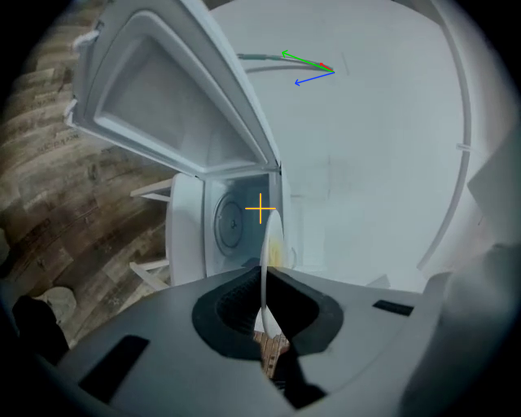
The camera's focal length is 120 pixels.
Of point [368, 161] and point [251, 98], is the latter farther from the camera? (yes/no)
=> No.
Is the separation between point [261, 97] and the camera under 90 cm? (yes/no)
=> Yes.
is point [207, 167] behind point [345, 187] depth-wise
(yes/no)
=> No.
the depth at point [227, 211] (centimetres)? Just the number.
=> 43
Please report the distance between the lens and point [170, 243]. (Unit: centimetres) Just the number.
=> 27
